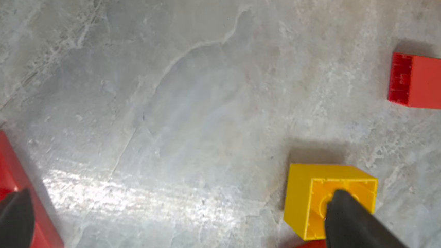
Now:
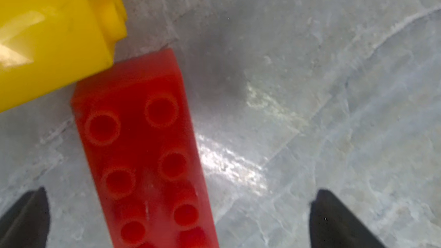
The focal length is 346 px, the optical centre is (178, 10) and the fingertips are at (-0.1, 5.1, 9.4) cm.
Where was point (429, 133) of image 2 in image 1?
[216, 134]
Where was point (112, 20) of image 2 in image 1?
out of view
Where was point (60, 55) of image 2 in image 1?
out of view
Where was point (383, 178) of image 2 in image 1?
[194, 176]
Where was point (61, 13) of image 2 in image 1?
out of view
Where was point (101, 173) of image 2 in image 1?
out of view
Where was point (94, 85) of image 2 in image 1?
out of view
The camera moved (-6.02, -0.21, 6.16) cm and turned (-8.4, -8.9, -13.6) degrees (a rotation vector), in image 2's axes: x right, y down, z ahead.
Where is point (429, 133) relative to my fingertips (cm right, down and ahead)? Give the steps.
Same point in image 1: (216, 134)
Lens distortion: small
Without the rotation = (216, 134) rotated by (8.4, 8.9, 13.6) degrees = (244, 93)
Shift in x = 244 - 429 = -185 px
Pixels from centre = 244 - 178 = 66 px
Depth = (focal length × move right - pixels from centre × move ahead) / shift = (346 × (-6.02) - 66 × 6.16) / (-185) = (-2082.92 - 406.56) / (-185) = -2489.48 / (-185) = 13.5 cm
Right of the camera ≈ 9.8 cm
Down from the camera ≈ 4.5 cm
Offset = (right, down, depth) - fingertips = (9.8, 4.5, 13.5) - (-0.1, 5.1, 9.4) = (9.9, -0.6, 4.1) cm
If I closed now, would that point be between the fingertips? no
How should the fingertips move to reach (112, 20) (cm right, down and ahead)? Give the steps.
Same point in image 1: out of view, so can't triangulate
Depth ≈ 8.3 cm
Right of the camera = (x - centre x) × depth / focal length = (112 - 178) × 8.3 / 346 = -1.6 cm
Down from the camera = (y - centre y) × depth / focal length = (20 - 10) × 8.3 / 346 = 0.2 cm
Offset = (right, down, depth) - fingertips = (-1.6, 0.2, 8.3) - (-0.1, 5.1, 9.4) = (-1.5, -4.9, -1.1) cm
If I closed now, would that point be between the fingertips? no
